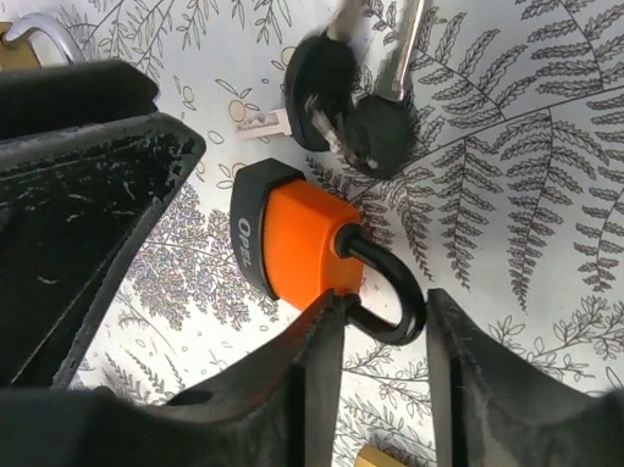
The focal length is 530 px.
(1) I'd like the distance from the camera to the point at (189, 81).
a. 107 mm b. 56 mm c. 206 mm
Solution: c
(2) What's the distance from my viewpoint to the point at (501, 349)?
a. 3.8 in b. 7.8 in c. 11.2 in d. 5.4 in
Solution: a
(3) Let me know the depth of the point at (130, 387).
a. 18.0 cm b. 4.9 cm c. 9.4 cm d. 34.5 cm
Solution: d
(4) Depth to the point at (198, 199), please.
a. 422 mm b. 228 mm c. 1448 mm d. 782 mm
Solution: b
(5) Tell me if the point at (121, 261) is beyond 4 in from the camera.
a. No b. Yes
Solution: b
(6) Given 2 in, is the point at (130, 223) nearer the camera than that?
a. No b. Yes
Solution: a
